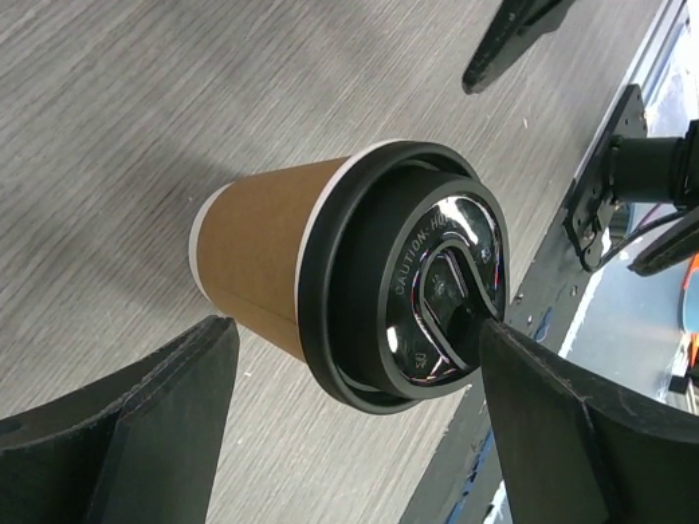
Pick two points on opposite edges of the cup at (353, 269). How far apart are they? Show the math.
Real span ≈ 8.2 cm
Edges: (326, 161), (390, 411)
Span in pixels = √((390 - 326)² + (411 - 161)²) = 258 px
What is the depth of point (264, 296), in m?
0.163
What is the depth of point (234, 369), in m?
0.148
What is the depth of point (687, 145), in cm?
45.9
